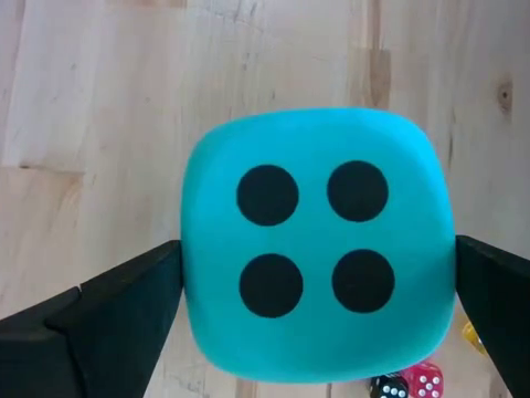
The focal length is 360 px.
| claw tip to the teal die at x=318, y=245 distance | 0.01 m |
